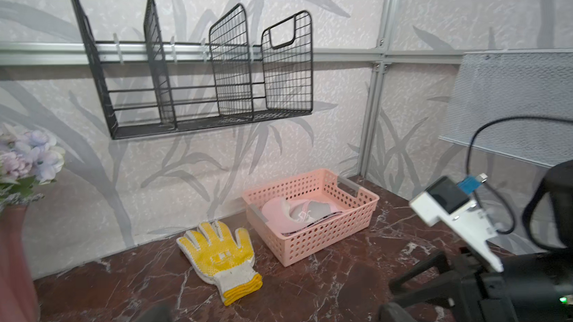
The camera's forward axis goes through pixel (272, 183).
What are the components, in centimeters, of the vector that starts at the fingertips and ends at the yellow glove? Use camera axes x right, y up, z backward.

(-10.8, -10.0, -40.2)

